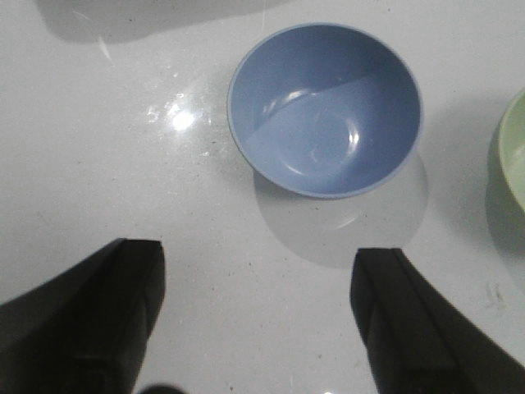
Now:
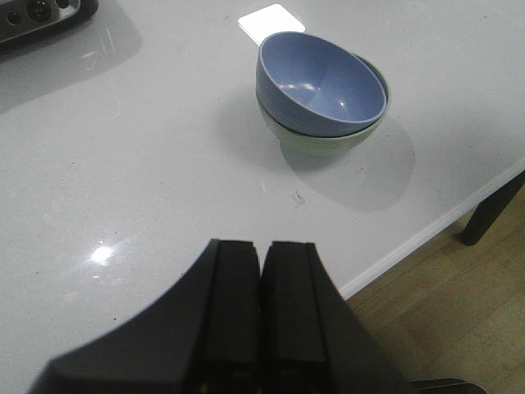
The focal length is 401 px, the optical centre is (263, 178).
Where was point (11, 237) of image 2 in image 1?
[130, 225]
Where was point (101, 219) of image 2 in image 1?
[235, 236]
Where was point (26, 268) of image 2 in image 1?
hidden
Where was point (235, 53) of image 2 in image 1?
[454, 26]
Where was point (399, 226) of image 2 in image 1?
out of view
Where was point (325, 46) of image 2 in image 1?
out of view
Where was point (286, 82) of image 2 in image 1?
out of view
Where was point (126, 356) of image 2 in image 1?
on the gripper
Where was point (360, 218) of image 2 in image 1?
out of view
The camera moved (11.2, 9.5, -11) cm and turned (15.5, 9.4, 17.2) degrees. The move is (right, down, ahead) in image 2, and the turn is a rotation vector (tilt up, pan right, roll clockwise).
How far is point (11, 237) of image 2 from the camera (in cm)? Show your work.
In image 1: (130, 225)
Lens distortion: small
With the camera's turn undone = (130, 225) rotated by (-15.5, -9.4, -17.2) degrees = (78, 404)
Shift in y = 404 - 237 = 167 px
Pixels from centre = 404 - 178 = 226 px
Depth = (focal length * move down - pixels from centre * move ahead) / shift = (401 * 9.5 - 226 * (-11)) / 167 = (3809.5 - (-2486)) / 167 = 6295.5 / 167 = 37.7 cm
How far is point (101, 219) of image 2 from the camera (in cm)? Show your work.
In image 1: (235, 236)
Lens distortion: small
With the camera's turn undone = (235, 236) rotated by (-15.5, -9.4, -17.2) degrees = (201, 373)
Shift in y = 373 - 219 = 154 px
Pixels from centre = 373 - 178 = 195 px
Depth = (focal length * move down - pixels from centre * move ahead) / shift = (401 * 9.5 - 195 * (-11)) / 154 = (3809.5 - (-2145)) / 154 = 5954.5 / 154 = 38.7 cm
